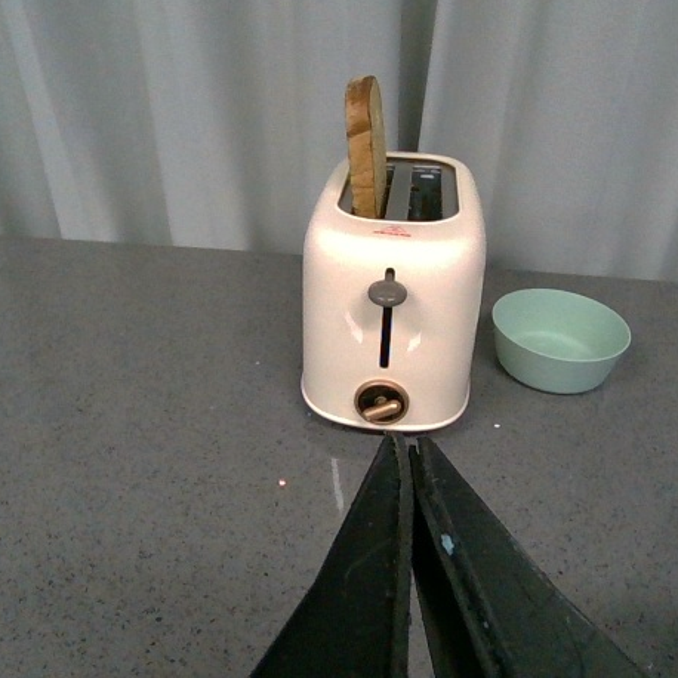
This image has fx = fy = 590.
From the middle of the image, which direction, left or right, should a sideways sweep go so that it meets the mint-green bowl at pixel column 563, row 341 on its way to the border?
right

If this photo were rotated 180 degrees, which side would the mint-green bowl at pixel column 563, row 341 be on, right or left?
left

